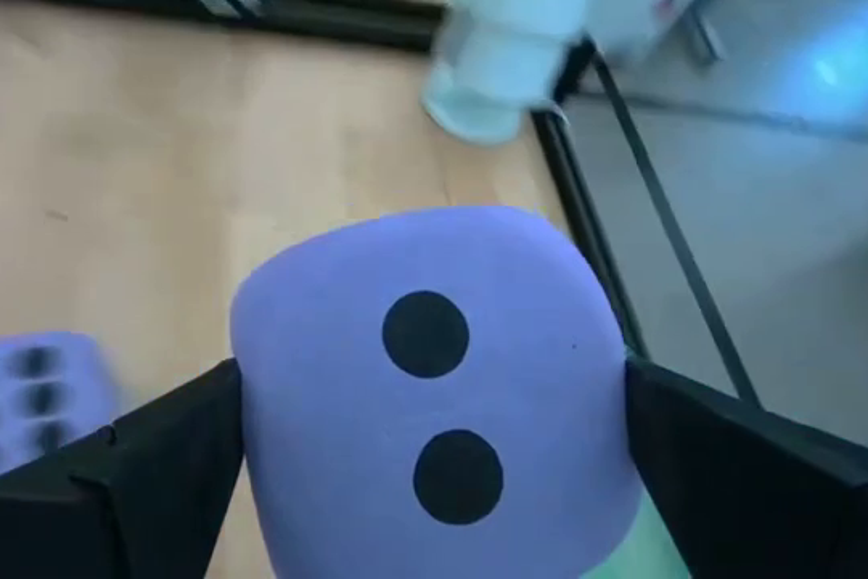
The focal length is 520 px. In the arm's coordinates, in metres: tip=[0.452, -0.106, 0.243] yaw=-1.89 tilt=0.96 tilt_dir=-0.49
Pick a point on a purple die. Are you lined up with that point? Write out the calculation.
Purple die: at (429, 404)
Going straight down, the gripper lands at: (433, 382)
Error right in the picture ≈ -0.004 m
Error up in the picture ≈ -0.009 m
Picture right, in the arm's axes = (cos(yaw), sin(yaw)) = (cos(-1.89), sin(-1.89)) = (-0.314, -0.949)
Picture up, in the arm's axes = (-sin(yaw), cos(yaw)) = (0.949, -0.314)
Move = error right × picture right + error up × picture up = -0.004 × (-0.314, -0.949) + (-0.009) × (0.949, -0.314) = (-0.007, 0.007) m
New position = tip + move = (0.452, -0.106) + (-0.007, 0.007) = (0.445, -0.099) m
Distance to move = √((-0.007)² + 0.007²) = 0.010 m
Lined up (within 0.02 m)? 0.010 < 0.02, so yes
